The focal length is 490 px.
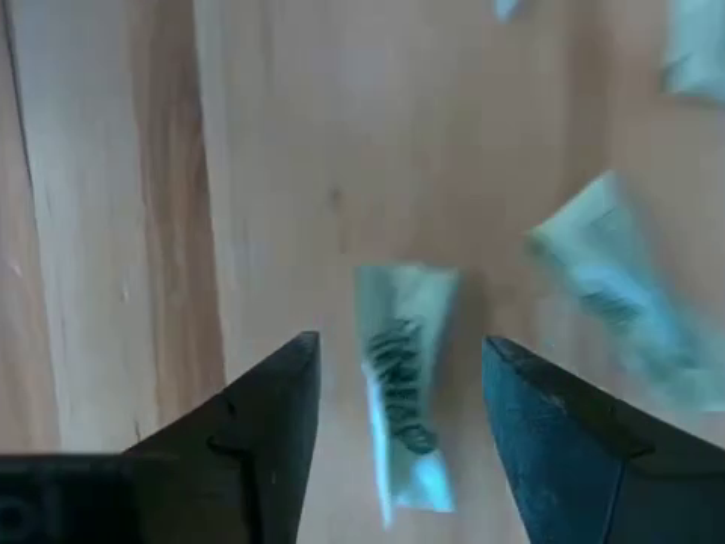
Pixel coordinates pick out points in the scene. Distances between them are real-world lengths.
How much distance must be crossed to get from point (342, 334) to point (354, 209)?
0.103ft

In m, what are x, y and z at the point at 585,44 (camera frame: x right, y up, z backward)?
(0.054, 0.055, -0.118)

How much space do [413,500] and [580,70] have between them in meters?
0.114

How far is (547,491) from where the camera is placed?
0.078 metres

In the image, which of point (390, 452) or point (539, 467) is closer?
point (539, 467)

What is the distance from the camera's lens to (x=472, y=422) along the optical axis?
0.124m

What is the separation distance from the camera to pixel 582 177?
0.394 feet

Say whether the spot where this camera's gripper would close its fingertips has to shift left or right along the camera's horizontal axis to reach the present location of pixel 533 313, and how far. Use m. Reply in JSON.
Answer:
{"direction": "right", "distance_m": 0.032}

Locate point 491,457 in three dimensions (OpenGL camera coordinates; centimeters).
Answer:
(3.3, -4.7, -12.4)

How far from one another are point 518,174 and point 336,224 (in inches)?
1.83

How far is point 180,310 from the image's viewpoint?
0.123 metres

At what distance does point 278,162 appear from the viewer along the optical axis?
0.396ft

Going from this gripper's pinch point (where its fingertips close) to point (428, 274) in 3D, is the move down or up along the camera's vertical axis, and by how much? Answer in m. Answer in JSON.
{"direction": "up", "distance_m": 0.020}

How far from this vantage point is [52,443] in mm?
125

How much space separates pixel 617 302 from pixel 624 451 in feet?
0.215

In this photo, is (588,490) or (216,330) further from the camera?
(216,330)

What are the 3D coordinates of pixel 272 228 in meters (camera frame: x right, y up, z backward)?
(-0.022, 0.011, -0.121)

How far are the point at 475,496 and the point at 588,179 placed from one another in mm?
85

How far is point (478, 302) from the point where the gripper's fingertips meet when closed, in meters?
0.025

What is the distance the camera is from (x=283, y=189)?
4.76 inches

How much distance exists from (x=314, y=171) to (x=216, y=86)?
0.032 m

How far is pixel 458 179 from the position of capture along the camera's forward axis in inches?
4.74

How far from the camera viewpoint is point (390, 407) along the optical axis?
0.117 meters

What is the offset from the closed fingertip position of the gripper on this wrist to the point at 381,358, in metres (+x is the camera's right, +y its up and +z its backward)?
(-0.006, -0.001, -0.008)
